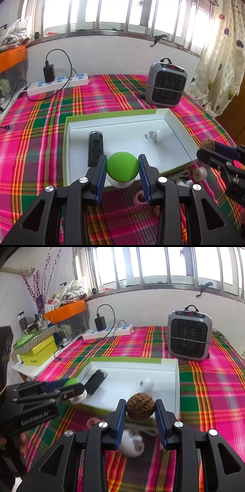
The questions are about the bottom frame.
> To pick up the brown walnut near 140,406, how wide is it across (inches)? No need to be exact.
1
